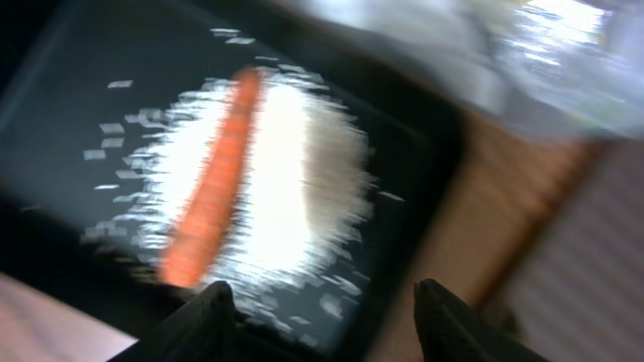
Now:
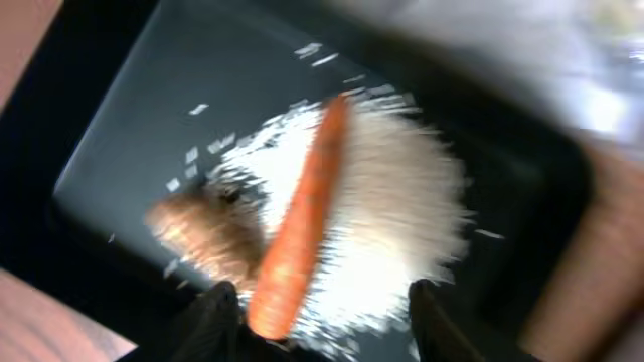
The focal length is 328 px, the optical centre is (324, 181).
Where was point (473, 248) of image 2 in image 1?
[377, 210]
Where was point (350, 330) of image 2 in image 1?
[268, 287]
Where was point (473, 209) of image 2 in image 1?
[376, 175]
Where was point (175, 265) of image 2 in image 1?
[98, 230]
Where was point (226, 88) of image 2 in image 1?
[147, 65]
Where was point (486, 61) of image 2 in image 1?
[384, 43]
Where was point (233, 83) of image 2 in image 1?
[154, 61]
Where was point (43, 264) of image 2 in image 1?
out of view
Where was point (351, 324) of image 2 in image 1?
[268, 281]
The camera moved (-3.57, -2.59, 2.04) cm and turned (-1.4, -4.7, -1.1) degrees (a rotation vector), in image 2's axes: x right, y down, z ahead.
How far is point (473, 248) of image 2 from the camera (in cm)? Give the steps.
Same point in image 1: (377, 210)
Lens distortion: small
With the camera's turn undone = (377, 210) rotated by (1.4, 4.7, 1.1) degrees = (404, 204)
Parallax in x = 404 - 473 = -69 px
Pixels from centre = 404 - 324 = 80 px
Depth = (focal length * move right - pixels from centre * move ahead) / parallax = (328 * (-3.57) - 80 * 2.04) / (-69) = (-1170.96 - 163.2) / (-69) = -1334.16 / (-69) = 19.3 cm
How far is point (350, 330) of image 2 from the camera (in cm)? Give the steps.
Same point in image 1: (268, 287)
Lens distortion: small
With the camera's turn undone = (268, 287) rotated by (1.4, 4.7, 1.1) degrees = (294, 276)
Parallax in x = 294 - 350 = -56 px
Pixels from centre = 294 - 324 = -30 px
Depth = (focal length * move right - pixels from centre * move ahead) / parallax = (328 * (-3.57) - (-30) * 2.04) / (-56) = (-1170.96 - (-61.2)) / (-56) = -1109.76 / (-56) = 19.8 cm
